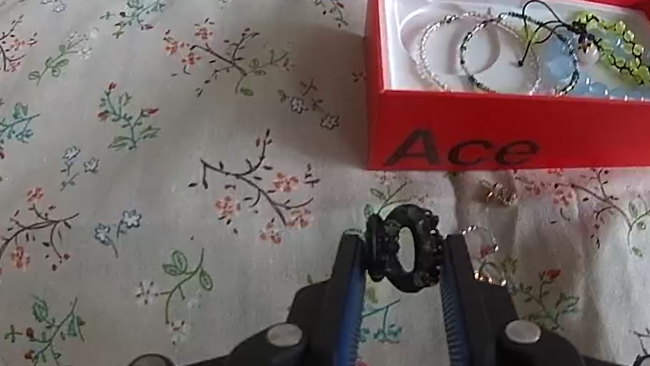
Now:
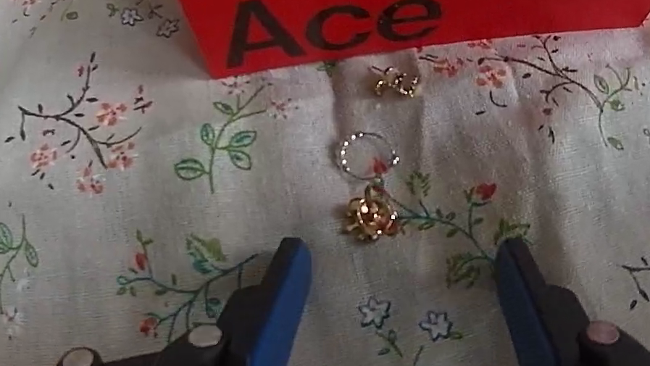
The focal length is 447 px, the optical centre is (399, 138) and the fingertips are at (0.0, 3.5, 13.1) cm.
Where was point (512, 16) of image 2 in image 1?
[581, 156]
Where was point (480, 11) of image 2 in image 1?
[560, 151]
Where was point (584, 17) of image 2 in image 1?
[627, 158]
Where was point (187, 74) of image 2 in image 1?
[347, 162]
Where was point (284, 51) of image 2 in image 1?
[427, 161]
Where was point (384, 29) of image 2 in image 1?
[498, 157]
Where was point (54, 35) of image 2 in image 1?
[229, 104]
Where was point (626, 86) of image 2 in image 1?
[649, 212]
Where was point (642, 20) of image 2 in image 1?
out of view
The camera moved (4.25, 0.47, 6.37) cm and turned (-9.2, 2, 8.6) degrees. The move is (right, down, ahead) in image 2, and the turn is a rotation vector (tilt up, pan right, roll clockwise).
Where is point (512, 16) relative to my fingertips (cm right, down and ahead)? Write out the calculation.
Match in image 1: (581, 156)
Lens distortion: too large to triangulate
Depth by eye ≈ 14.9 cm
Right of the camera ≈ 4.0 cm
Down from the camera ≈ -4.3 cm
From the fingertips = (right, down, depth) − fingertips = (4.0, -4.3, 14.9) − (0.0, 3.5, 13.1) = (4.0, -7.8, 1.8) cm
If I closed now, would that point be between the fingertips? no
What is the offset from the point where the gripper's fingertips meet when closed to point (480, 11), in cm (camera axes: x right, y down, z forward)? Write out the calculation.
Match in image 1: (560, 151)
Lens distortion: too large to triangulate
Depth by eye ≈ 14.4 cm
Right of the camera = (x − centre x) × depth ÷ focal length = (480 − 399) × 14.4 ÷ 447 = 2.6 cm
Down from the camera = (y − centre y) × depth ÷ focal length = (11 − 138) × 14.4 ÷ 447 = -4.1 cm
From the fingertips = (right, down, depth) − fingertips = (2.6, -4.1, 14.4) − (0.0, 3.5, 13.1) = (2.6, -7.6, 1.3) cm
If I closed now, would that point be between the fingertips? no
